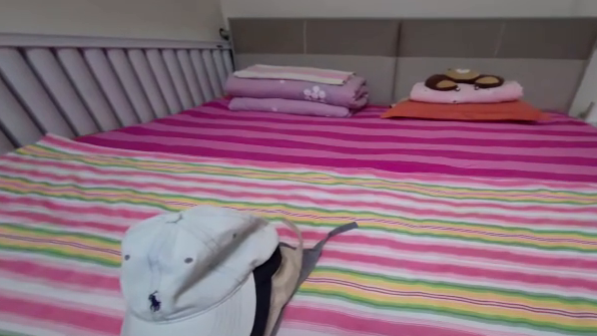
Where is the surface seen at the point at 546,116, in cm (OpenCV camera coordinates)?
(117.3, -33.1, 139.4)

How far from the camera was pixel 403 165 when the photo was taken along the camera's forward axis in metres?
0.928

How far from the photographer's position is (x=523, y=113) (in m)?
1.384

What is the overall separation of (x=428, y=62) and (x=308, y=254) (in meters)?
1.784

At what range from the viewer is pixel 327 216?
65.6 centimetres

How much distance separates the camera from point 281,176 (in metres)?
0.879

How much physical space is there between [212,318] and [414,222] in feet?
1.392

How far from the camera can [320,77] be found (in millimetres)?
1669

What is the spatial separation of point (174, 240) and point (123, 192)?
58.6 cm

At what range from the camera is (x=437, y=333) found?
0.331 meters

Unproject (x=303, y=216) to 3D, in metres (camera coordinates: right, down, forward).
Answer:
(0.012, 0.136, 0.665)

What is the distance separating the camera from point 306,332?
367 mm

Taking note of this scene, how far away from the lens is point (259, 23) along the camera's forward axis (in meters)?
2.094

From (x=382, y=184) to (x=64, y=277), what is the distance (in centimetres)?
66.2

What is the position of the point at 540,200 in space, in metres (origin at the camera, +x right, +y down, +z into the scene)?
(0.563, 0.094, 0.641)

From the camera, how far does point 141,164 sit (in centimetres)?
105.9

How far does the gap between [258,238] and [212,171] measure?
58.4 centimetres

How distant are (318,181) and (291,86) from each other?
1.031 meters

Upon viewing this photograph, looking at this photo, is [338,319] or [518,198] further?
[518,198]

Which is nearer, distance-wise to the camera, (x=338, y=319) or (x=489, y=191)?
(x=338, y=319)
